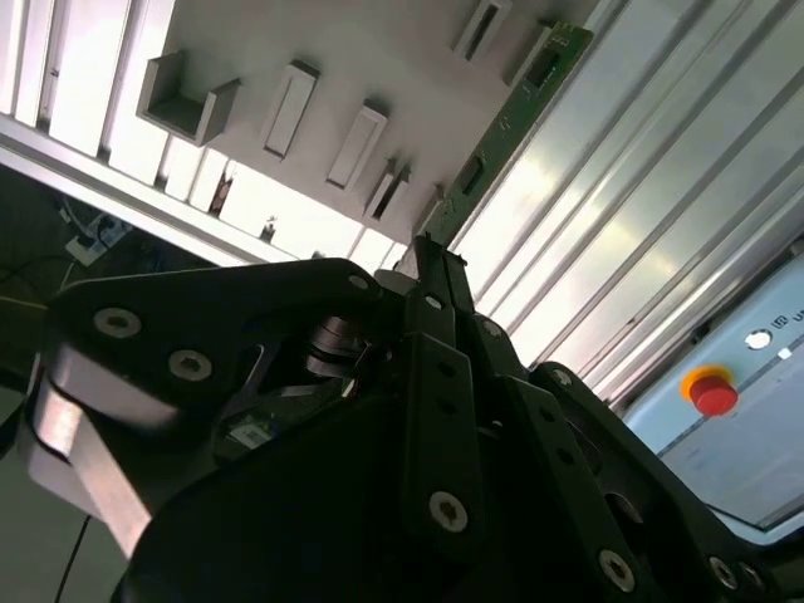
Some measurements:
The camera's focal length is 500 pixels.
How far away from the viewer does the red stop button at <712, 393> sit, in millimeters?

approximately 355 mm

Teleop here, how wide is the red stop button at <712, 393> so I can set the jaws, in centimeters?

approximately 3.3 cm

